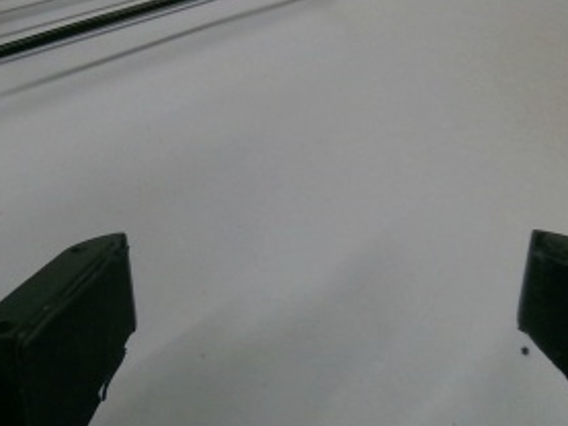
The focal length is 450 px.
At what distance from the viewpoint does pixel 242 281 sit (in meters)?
0.137

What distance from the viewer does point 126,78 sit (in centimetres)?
18.9

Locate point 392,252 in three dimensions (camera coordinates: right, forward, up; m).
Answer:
(0.036, 0.150, -0.014)

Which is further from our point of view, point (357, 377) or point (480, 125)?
point (480, 125)

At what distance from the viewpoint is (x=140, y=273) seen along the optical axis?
13.5 centimetres

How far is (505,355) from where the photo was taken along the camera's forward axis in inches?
5.19

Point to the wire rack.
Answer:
[50, 27]

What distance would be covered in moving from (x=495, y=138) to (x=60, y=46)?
0.195 meters

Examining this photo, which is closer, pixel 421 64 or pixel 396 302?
pixel 396 302

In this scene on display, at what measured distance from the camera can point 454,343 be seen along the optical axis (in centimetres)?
13.2

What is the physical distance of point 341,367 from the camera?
0.124 m

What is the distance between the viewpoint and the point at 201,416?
0.367 ft

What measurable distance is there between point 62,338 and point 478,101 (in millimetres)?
200

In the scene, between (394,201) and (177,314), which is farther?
(394,201)

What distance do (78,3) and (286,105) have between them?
0.394 feet

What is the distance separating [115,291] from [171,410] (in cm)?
4.8

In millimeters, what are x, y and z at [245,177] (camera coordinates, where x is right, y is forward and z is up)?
(-14, 163, 13)

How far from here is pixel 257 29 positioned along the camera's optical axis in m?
0.222
